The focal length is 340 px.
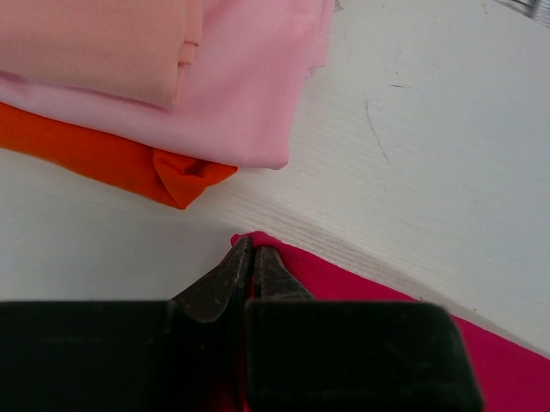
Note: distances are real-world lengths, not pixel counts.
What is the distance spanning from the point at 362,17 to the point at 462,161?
10.9 centimetres

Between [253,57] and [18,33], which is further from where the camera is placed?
[253,57]

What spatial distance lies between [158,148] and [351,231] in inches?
4.52

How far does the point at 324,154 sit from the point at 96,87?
12.0 centimetres

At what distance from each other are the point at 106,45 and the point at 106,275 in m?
0.110

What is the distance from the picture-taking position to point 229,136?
0.494 feet

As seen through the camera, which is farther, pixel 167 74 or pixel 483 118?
pixel 483 118

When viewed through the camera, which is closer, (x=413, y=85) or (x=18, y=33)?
(x=18, y=33)

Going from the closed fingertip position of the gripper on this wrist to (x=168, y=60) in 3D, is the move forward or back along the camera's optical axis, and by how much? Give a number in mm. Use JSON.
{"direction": "back", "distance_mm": 29}

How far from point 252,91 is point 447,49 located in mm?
143

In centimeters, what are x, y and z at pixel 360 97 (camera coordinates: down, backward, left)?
(-6.7, -20.0, -5.5)

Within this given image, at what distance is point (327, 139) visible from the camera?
0.196 meters

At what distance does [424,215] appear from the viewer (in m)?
0.204

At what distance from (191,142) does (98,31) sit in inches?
2.08

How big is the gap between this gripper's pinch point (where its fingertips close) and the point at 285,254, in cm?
3.8

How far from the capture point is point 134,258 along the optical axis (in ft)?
0.574

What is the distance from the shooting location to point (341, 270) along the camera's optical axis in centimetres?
19.2

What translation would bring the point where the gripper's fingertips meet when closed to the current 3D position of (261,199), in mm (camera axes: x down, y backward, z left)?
(-22, -38, -2)

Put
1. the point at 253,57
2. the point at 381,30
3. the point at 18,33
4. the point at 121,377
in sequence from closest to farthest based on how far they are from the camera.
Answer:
the point at 121,377
the point at 18,33
the point at 253,57
the point at 381,30

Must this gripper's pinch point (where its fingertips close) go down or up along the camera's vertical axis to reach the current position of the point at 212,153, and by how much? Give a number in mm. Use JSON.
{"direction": "up", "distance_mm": 42}

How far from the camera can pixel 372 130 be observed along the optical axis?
201mm

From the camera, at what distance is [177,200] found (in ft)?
0.531

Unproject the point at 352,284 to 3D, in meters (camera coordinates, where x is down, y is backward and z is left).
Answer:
(0.043, -0.190, -0.047)

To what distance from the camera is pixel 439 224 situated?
20.6cm

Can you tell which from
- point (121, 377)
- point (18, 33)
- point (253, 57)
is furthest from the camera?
point (253, 57)

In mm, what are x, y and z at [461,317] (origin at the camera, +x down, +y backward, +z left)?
(67, -206, -119)

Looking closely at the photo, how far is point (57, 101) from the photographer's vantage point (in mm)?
137
